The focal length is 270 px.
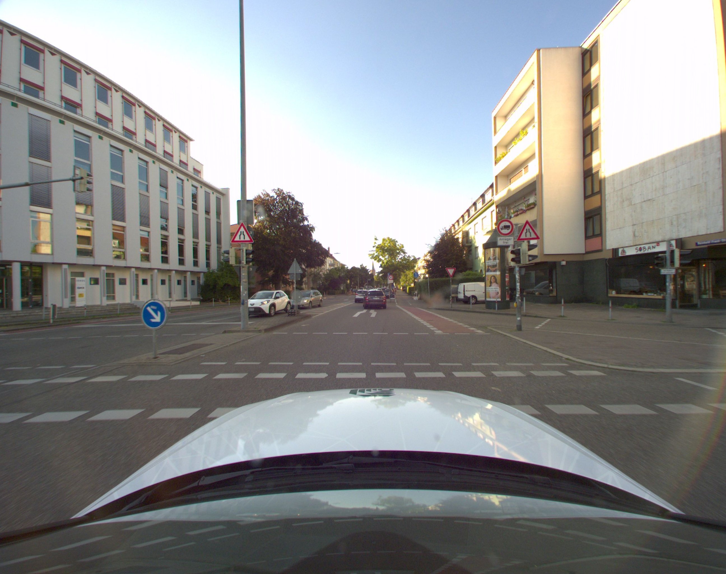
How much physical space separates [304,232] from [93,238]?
77.0 feet

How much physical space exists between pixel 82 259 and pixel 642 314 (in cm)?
3925

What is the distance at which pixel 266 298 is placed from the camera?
15916 millimetres

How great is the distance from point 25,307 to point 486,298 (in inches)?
1393

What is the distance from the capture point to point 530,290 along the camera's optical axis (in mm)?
23637

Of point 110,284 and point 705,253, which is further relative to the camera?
point 110,284

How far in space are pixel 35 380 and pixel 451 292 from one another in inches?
975

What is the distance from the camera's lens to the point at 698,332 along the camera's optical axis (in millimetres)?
9093

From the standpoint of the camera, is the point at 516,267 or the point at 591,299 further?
the point at 516,267

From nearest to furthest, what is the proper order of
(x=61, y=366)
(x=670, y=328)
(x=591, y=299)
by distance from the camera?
(x=61, y=366) → (x=670, y=328) → (x=591, y=299)

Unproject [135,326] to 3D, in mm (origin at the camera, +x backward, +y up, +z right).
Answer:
(-13163, -1953, -11277)

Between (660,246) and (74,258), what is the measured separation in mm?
40262

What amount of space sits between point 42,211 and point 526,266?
37.9 m

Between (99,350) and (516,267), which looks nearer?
(99,350)

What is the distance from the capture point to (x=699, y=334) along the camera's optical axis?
8875mm

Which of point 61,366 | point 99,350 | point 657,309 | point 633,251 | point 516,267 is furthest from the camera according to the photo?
point 516,267

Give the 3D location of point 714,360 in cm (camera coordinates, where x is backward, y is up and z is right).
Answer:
(-555, -151, 708)

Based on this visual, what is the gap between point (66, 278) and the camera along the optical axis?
2203 cm

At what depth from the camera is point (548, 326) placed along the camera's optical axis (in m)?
10.9

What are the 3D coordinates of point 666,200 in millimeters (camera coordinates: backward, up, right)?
(-13816, 4245, 15172)

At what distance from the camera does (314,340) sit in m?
8.15

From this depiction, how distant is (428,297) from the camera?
27211 millimetres

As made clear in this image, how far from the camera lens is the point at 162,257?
1254 inches
